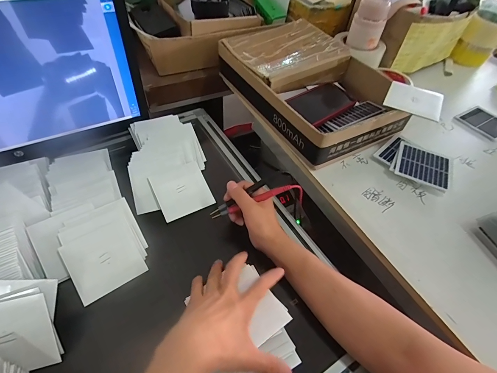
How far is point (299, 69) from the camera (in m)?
0.524
